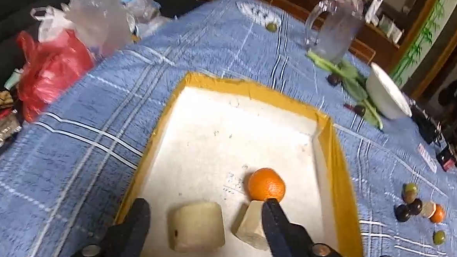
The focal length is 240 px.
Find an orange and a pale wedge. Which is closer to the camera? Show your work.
Orange: at (266, 184), depth ≈ 19.9 cm
Pale wedge: at (248, 224), depth ≈ 17.7 cm
Comparison: 17.7 < 19.9
Answer: pale wedge
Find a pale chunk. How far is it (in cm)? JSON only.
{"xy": [195, 226], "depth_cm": 15.5}
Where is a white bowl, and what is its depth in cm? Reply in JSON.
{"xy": [388, 96], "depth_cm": 37.8}
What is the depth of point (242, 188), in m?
0.223
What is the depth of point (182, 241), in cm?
15.4
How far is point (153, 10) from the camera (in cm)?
87.4
